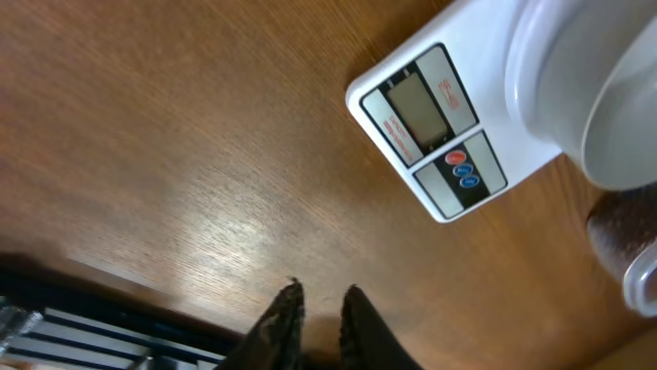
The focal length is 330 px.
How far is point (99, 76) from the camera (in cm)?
16.7
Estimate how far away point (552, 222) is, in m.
0.351
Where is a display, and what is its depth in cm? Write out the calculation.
Pixel: (409, 97)
Opposite edges: (405, 122), (434, 103)
Span in the image = √((434 − 405)² + (122 − 103)²) = 35 px
Real span ≈ 2.1 cm
Distance from the camera = focal length × real span ÷ span in the image = 330 × 2.1 ÷ 35 = 19.8 cm
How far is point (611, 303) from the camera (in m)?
0.529
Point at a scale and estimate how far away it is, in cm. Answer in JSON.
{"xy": [436, 106], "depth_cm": 20.7}
